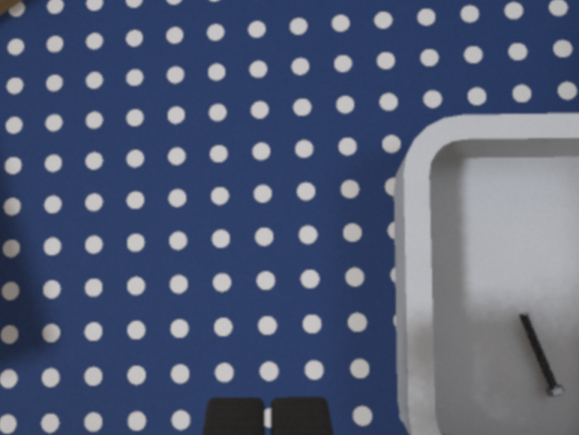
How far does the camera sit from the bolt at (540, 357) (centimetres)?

19.3 centimetres or so.

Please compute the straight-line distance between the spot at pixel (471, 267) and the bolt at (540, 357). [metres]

Close to 0.033 metres.

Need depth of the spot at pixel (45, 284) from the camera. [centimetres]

Around 21.2 centimetres.

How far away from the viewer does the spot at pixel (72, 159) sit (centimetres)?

21.7 centimetres.

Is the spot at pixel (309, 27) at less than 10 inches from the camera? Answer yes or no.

Yes

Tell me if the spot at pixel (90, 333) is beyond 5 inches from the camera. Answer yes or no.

Yes

